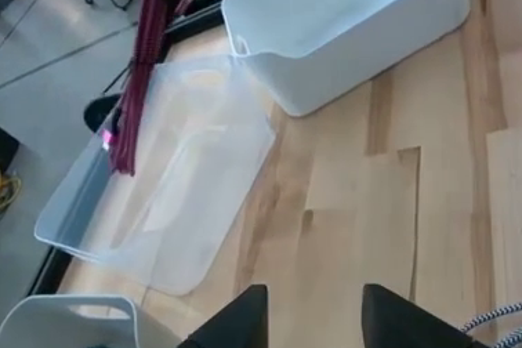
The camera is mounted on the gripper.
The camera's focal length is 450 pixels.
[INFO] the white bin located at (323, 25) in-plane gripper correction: right by 4 cm and up by 9 cm
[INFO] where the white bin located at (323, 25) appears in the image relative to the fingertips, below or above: above
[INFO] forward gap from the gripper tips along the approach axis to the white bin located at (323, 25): 41 cm
